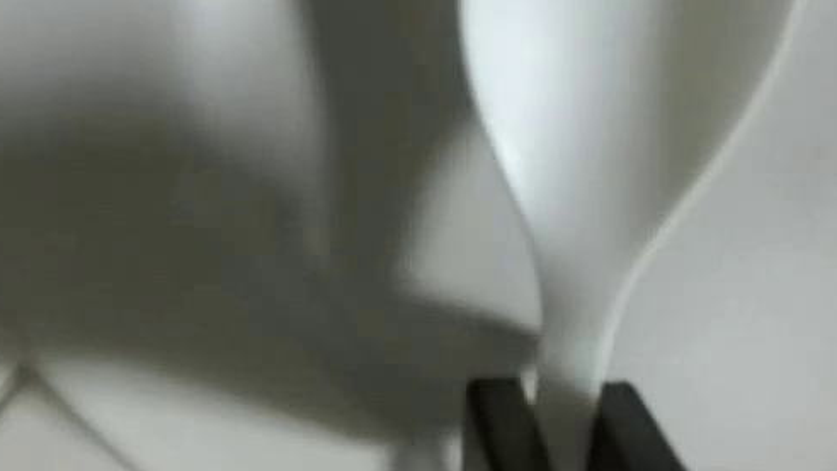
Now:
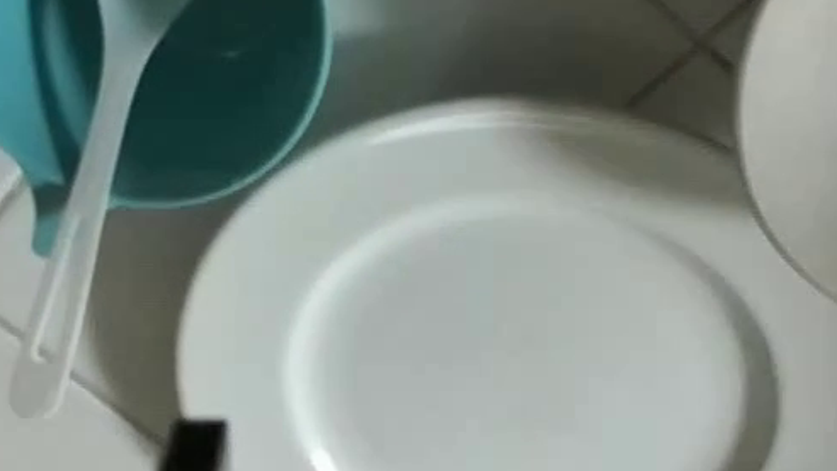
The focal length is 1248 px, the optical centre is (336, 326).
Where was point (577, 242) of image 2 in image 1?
out of view
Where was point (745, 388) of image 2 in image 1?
out of view
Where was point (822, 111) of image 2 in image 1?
out of view
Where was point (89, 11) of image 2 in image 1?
out of view
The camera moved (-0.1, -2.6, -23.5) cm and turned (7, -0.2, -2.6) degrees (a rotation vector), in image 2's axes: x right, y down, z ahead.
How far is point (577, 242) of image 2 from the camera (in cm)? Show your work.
Match in image 1: out of view, so can't triangulate
Depth by eye ≈ 34.6 cm
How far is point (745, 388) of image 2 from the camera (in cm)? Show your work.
Match in image 1: out of view, so can't triangulate
Depth by eye ≈ 36.2 cm
